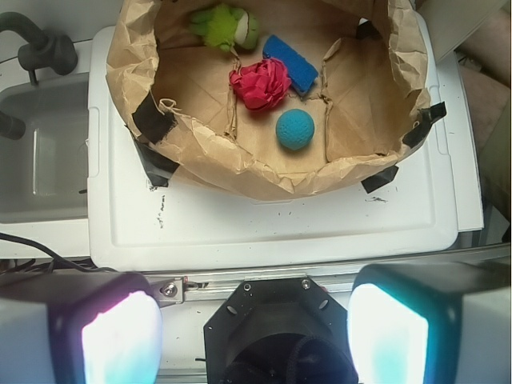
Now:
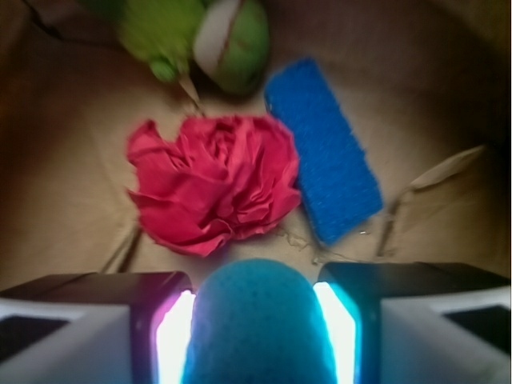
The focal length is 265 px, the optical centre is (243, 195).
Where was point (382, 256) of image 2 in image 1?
[323, 88]
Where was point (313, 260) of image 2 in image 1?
[300, 99]
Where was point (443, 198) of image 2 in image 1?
[338, 62]
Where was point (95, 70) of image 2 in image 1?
[186, 57]
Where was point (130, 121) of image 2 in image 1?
[212, 73]
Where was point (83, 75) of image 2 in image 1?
[182, 61]
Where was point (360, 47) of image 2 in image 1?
[290, 16]
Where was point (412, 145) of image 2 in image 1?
[321, 47]
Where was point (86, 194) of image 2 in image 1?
[208, 106]
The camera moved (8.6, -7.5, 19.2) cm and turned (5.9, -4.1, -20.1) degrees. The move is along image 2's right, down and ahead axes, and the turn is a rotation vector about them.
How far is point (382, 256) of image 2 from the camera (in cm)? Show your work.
Same point in image 1: (323, 88)
Lens distortion: small
With the camera's turn undone = (323, 88) rotated by (-5.9, 4.1, 20.1) degrees = (369, 152)
Shift in y = 152 - 256 = -104 px
Pixels from centre = 152 - 195 = -43 px
Depth = (focal length * move down - pixels from centre * move ahead) / shift = (265 * (-7.5) - (-43) * 19.2) / (-104) = (-1987.5 - (-825.6)) / (-104) = -1161.9 / (-104) = 11.2 cm
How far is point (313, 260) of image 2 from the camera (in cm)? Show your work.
Same point in image 1: (300, 99)
Lens distortion: small
With the camera's turn undone = (300, 99) rotated by (-5.9, 4.1, 20.1) degrees = (343, 155)
Shift in y = 155 - 260 = -105 px
Pixels from centre = 155 - 195 = -40 px
Depth = (focal length * move down - pixels from centre * move ahead) / shift = (265 * (-7.5) - (-40) * 19.2) / (-105) = (-1987.5 - (-768)) / (-105) = -1219.5 / (-105) = 11.6 cm
